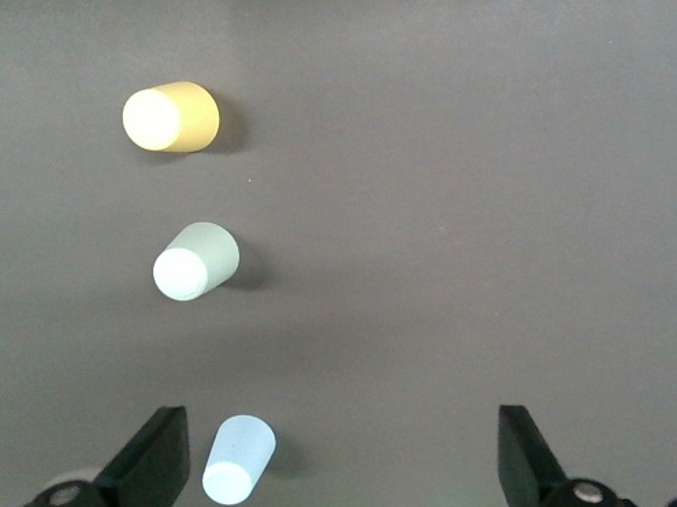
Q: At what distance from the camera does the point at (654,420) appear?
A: 64.1cm
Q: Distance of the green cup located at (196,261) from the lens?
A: 53.6cm
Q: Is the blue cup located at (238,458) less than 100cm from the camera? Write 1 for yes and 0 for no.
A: 1
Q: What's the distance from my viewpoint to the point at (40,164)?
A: 61.6cm
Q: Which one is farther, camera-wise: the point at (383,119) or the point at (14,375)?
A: the point at (14,375)
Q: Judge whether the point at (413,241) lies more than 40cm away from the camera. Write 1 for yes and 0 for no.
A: 1
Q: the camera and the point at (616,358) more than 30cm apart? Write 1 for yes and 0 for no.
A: 1
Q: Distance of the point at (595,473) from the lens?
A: 66.9cm
